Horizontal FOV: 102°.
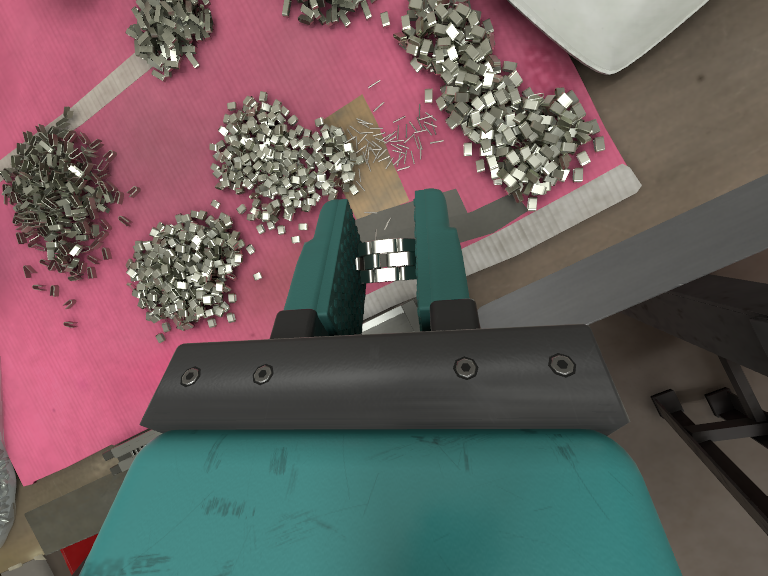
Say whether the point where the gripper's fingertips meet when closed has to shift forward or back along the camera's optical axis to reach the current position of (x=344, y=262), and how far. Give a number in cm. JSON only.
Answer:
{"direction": "back", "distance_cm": 2.6}

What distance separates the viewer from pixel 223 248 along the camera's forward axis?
24.6 cm

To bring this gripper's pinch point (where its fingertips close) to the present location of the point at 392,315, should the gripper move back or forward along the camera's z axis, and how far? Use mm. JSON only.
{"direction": "forward", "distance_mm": 99}

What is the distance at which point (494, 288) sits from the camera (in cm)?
22.7

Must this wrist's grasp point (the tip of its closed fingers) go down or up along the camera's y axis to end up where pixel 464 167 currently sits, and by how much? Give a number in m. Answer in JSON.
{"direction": "up", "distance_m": 0.061}

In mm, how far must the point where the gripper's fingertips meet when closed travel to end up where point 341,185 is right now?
117

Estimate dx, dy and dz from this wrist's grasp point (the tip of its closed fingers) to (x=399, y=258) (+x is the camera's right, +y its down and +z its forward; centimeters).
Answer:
(0.4, 1.2, -1.7)

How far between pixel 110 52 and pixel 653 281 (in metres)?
0.445

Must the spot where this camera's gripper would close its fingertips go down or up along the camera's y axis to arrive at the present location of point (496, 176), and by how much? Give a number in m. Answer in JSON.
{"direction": "up", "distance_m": 0.052}

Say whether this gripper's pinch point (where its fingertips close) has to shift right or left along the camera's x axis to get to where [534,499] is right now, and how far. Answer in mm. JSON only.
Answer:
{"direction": "right", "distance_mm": 21}

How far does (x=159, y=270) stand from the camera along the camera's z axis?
24.0cm

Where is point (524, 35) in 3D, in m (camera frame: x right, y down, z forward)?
(0.093, -0.167, 0.207)

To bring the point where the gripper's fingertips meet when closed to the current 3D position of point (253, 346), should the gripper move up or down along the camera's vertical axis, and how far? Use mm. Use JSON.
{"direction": "down", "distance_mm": 37}

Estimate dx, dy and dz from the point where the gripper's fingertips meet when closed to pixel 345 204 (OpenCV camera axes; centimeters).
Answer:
(-1.6, -0.7, -1.5)

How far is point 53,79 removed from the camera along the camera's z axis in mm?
262

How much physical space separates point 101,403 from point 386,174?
1.059 feet

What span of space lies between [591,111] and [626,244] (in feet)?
0.298

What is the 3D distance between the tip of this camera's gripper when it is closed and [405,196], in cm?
10.8

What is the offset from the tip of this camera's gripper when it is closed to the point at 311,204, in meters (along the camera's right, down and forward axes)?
(-0.056, -0.039, 0.103)

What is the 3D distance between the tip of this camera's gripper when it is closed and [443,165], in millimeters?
119
